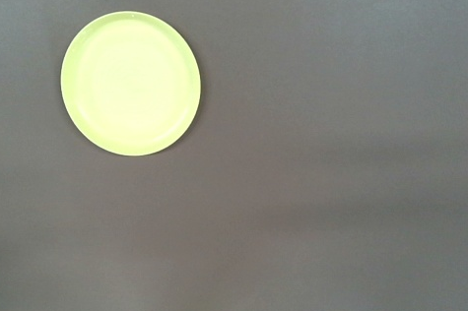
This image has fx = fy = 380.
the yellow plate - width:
0.185 m.
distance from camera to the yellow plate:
0.512 m.
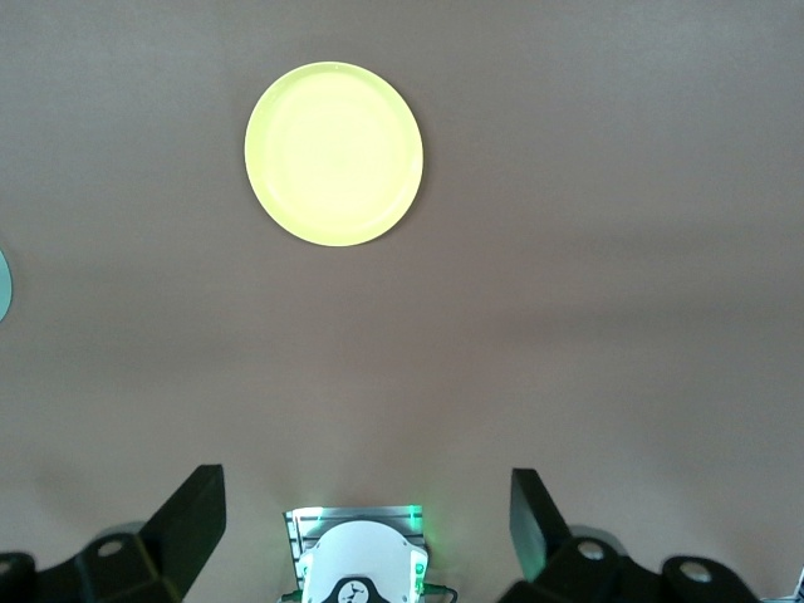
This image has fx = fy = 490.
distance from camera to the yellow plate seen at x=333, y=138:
0.511 m.
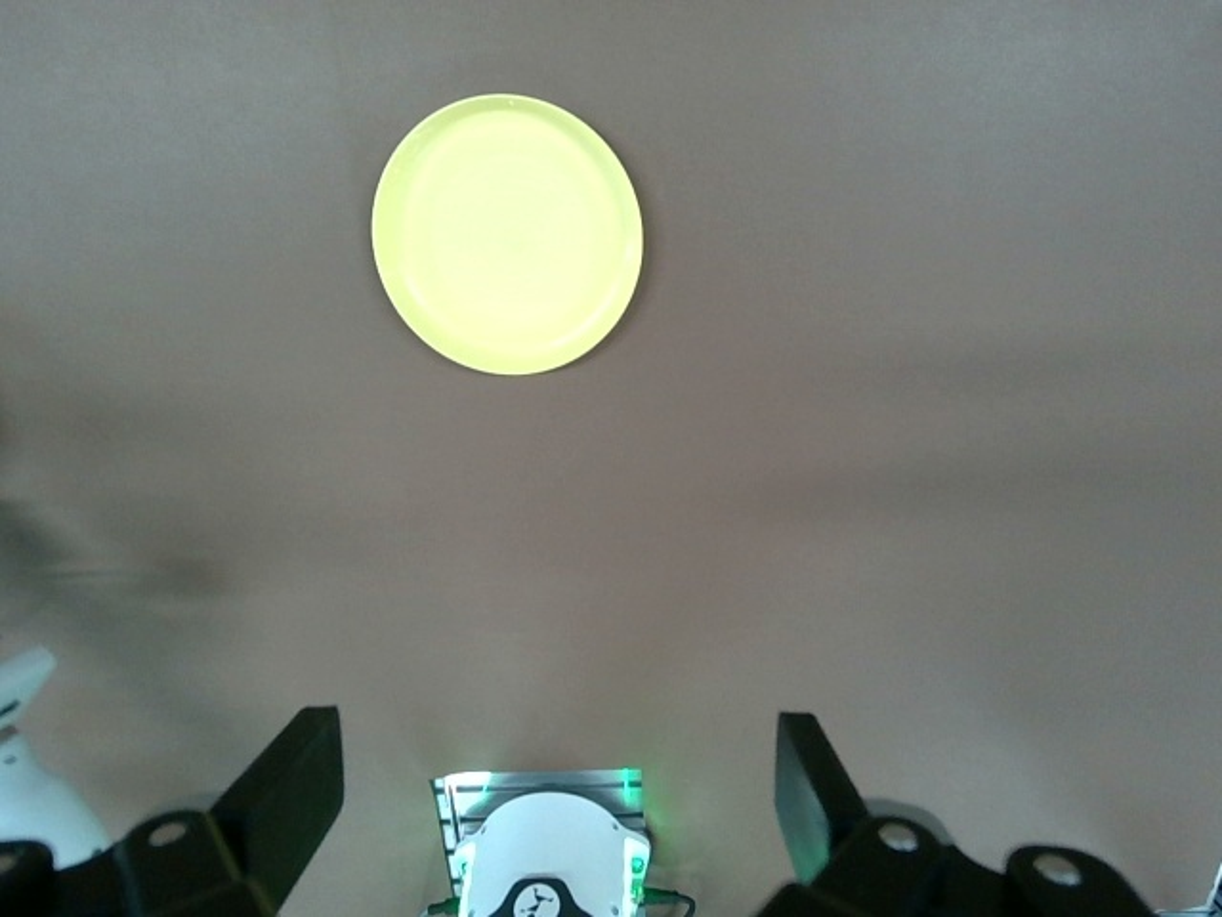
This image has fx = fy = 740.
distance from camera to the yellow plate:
0.511 m.
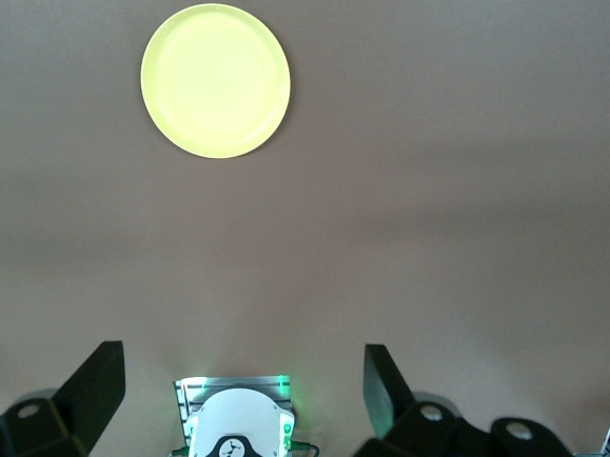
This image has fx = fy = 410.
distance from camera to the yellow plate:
0.512 m.
